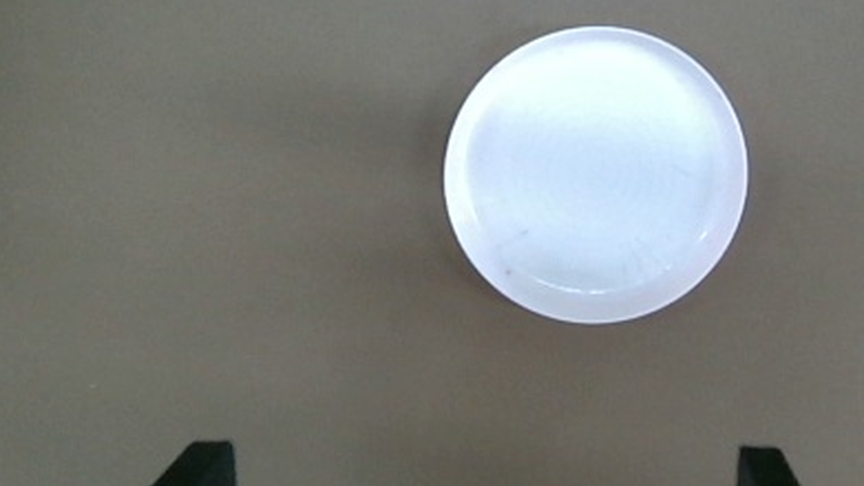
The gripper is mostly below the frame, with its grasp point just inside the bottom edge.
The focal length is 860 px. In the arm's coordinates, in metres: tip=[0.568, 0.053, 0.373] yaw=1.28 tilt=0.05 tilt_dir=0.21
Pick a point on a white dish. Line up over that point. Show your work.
White dish: pixel (597, 151)
Going straight down, the gripper lands at: (513, 156)
Error right in the picture ≈ 0.053 m
Error up in the picture ≈ 0.002 m
Picture right, in the arm's axes = (cos(yaw), sin(yaw)) = (cos(1.28), sin(1.28)) = (0.287, 0.958)
Picture up, in the arm's axes = (-sin(yaw), cos(yaw)) = (-0.958, 0.287)
Move = error right × picture right + error up × picture up = 0.053 × (0.287, 0.958) + 0.002 × (-0.958, 0.287) = (0.013, 0.051) m
Target = tip + move = (0.568, 0.053) + (0.013, 0.051) = (0.581, 0.104) m
Distance to move = √(0.013² + 0.051²) = 0.053 m
Lined up already (within 0.02 m)? 0.053 ≥ 0.02, so no
